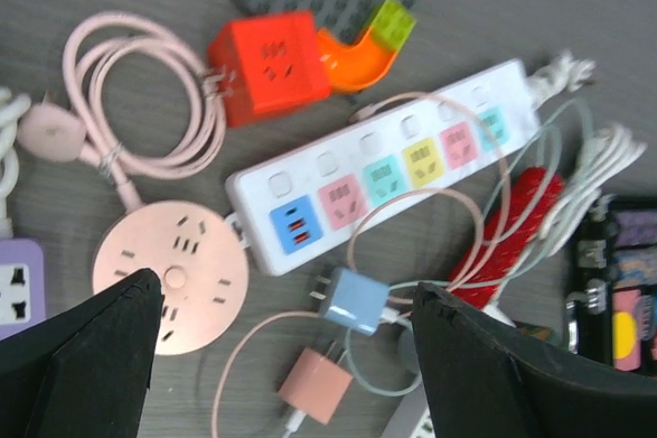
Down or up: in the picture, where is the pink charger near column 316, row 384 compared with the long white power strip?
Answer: down
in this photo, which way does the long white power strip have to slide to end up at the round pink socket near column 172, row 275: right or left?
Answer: left
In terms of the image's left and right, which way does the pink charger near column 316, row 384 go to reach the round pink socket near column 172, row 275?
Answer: left
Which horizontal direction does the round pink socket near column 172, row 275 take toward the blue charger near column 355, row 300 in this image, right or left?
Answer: right
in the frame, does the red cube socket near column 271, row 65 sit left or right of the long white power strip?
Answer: left
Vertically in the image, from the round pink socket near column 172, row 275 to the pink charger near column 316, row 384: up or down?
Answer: down
